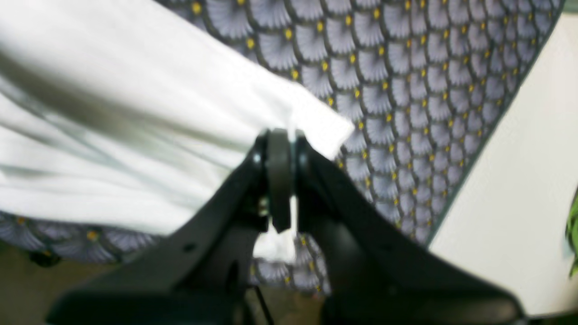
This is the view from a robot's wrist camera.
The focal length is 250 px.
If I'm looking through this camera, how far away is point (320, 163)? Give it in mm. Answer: 93
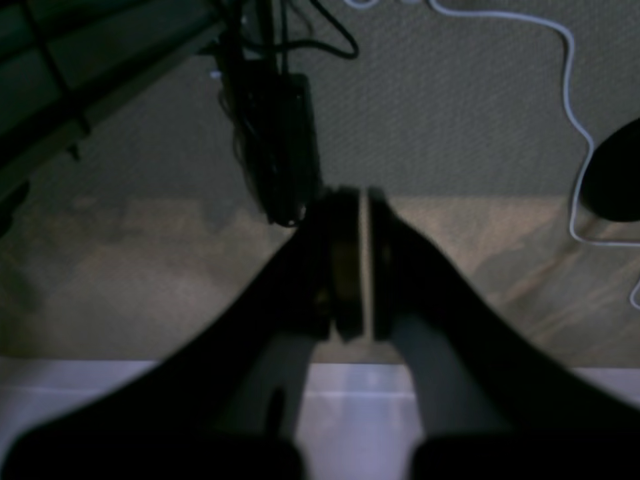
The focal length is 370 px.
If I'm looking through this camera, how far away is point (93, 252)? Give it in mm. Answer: 760
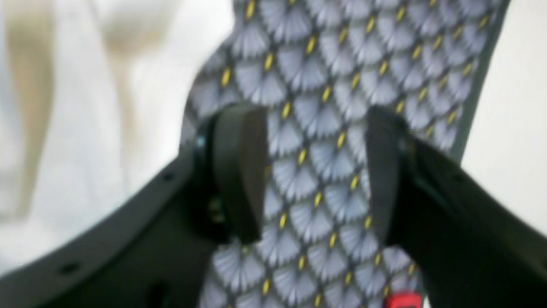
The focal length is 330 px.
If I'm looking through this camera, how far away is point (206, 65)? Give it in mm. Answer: 183
